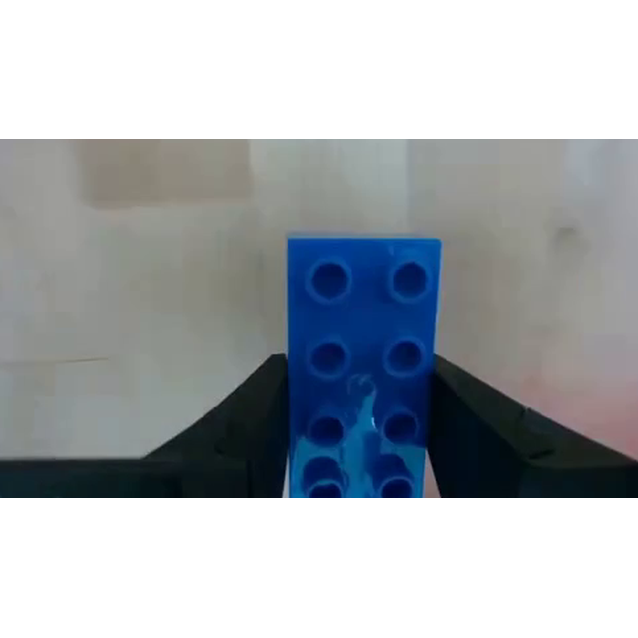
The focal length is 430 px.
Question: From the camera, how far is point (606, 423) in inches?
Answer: 6 inches

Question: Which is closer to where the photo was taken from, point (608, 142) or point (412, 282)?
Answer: point (412, 282)

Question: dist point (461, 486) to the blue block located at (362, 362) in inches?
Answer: 1 inch

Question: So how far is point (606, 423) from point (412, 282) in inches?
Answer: 5 inches

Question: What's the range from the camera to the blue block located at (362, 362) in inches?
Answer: 4 inches

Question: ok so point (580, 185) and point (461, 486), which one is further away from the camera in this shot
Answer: point (580, 185)

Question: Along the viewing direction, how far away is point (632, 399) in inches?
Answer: 6 inches

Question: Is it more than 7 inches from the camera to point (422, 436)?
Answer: no

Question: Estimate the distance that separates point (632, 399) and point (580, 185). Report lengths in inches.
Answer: 3 inches

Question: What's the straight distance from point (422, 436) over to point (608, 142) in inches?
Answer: 4 inches

